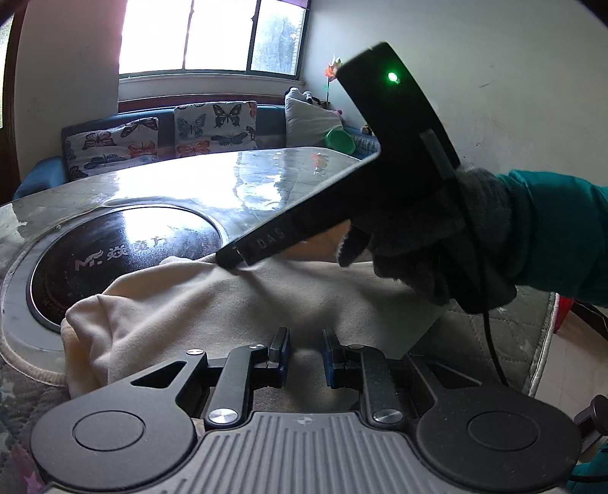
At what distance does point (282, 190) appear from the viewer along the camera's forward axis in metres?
0.44

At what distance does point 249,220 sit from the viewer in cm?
33.7

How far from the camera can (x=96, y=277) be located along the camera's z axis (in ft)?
0.72

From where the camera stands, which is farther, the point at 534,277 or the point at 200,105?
the point at 200,105

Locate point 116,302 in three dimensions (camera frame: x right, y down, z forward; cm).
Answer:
(-12.5, 2.3, 15.5)

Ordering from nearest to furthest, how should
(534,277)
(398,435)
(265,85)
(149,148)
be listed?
(398,435)
(534,277)
(149,148)
(265,85)

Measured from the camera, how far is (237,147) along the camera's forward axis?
5.828 ft

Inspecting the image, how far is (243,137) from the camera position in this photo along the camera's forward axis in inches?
70.53

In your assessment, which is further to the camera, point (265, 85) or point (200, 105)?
point (265, 85)

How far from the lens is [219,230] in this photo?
0.31 meters

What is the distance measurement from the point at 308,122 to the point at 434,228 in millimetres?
2222

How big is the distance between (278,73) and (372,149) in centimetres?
150.7

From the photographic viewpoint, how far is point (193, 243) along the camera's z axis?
11.24 inches

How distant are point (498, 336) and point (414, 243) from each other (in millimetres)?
163

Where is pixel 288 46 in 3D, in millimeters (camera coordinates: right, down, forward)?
(-210, -2492, 2491)

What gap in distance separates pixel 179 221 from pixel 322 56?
3.08 m

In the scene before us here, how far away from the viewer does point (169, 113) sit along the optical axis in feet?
4.86

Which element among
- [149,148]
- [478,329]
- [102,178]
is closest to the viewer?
[478,329]

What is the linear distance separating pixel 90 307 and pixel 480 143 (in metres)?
2.29

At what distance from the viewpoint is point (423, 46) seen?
164.9 cm

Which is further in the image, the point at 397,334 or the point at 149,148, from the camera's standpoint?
the point at 149,148

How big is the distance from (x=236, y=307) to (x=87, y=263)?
0.20m

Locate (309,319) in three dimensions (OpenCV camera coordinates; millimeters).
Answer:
(2, 33, 176)
